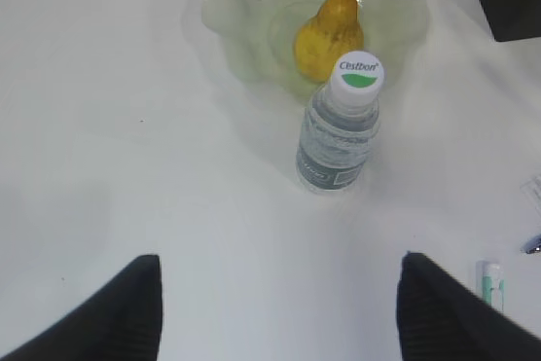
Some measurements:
**Project the fingertip-to-bottle vector onto the approach axis: how long is it?**
20.9 cm

**Project the fingertip-to-yellow pear vector onto the approach axis: how long is it?**
34.9 cm

**What left/right and up/down correction puts the yellow pear dead ahead of the jaws?**
Right by 5.1 cm / up by 2.5 cm

